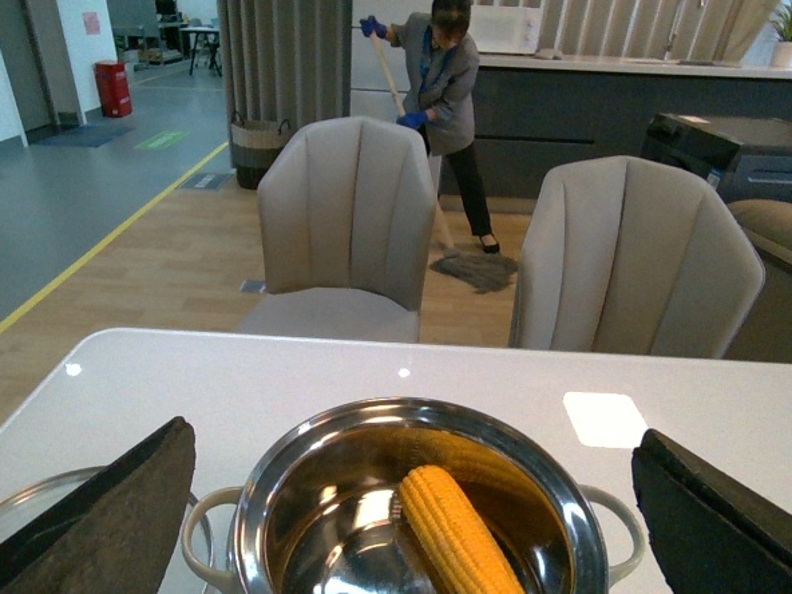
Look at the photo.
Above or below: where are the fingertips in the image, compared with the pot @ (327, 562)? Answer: above
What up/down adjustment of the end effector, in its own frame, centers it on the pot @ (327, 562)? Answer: down by 31.1 cm
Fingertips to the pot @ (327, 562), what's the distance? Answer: about 37.3 cm
